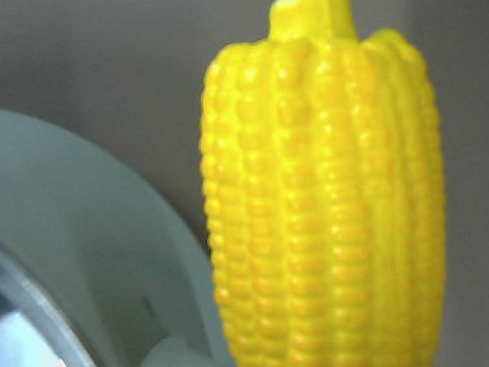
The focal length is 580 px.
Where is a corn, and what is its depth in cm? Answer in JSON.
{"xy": [322, 159], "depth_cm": 11.2}
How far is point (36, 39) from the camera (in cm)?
27.5
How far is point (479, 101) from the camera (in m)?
0.26
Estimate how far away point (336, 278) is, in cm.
11.3
